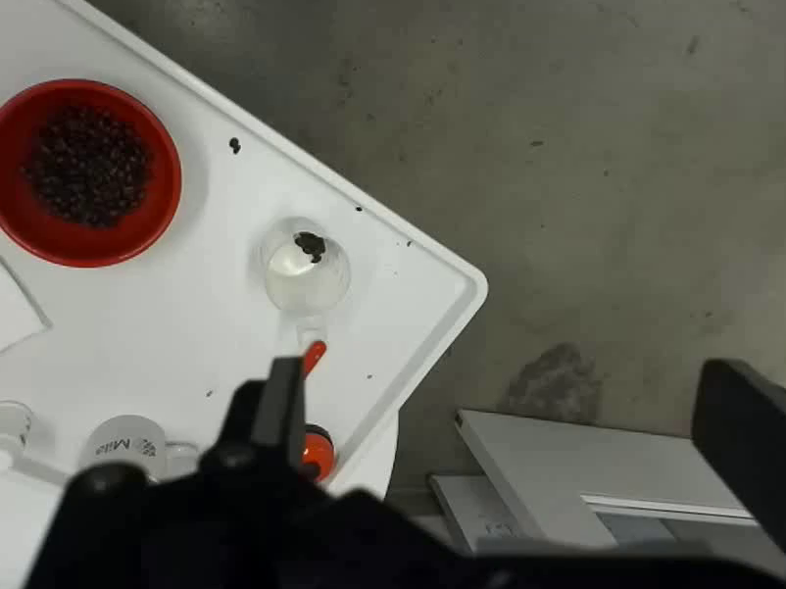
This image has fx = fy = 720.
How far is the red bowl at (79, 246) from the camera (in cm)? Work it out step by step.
Real size ≈ 16.2 cm
Edge pixels: (79, 79), (79, 266)
Size in pixels = 266 − 79 = 187 px
Distance = focal length × real size / size in pixels = 720 × 16.2 / 187 = 62.4 cm
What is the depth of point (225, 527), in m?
0.112
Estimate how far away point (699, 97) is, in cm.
162.9
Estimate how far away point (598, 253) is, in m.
1.732
